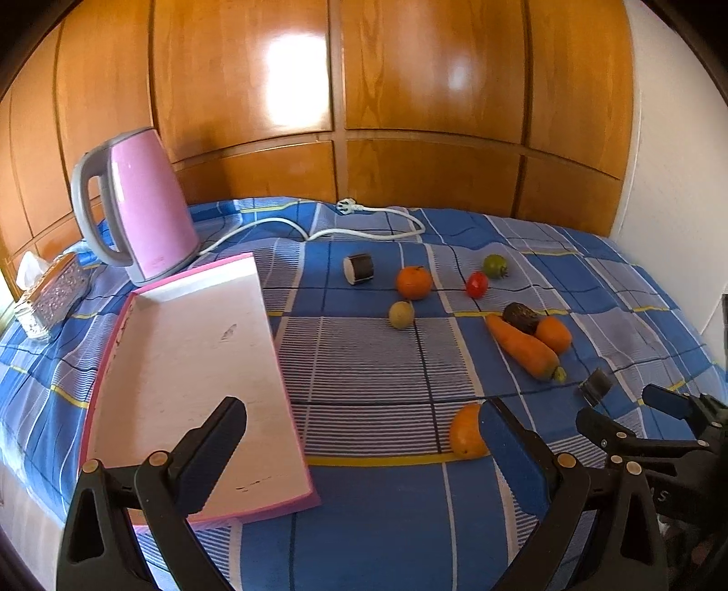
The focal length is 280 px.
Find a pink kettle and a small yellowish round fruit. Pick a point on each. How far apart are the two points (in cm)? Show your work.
Pink kettle: at (142, 200), depth ≈ 27.2 cm
Small yellowish round fruit: at (400, 313), depth ≈ 25.6 cm
Gap across the image ≈ 37.1 cm
Depth gap = 27.2 - 25.6 = 1.6 cm
Total distance = sqrt(gap across the image^2 + depth gap^2) = sqrt(37.1^2 + 1.6^2) = 37.1 cm
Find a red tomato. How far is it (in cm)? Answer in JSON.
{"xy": [476, 286], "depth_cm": 29.2}
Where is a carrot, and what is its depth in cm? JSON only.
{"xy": [524, 348], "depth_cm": 21.4}
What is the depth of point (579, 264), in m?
0.365
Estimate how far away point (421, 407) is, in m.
0.195
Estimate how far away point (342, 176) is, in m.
0.483
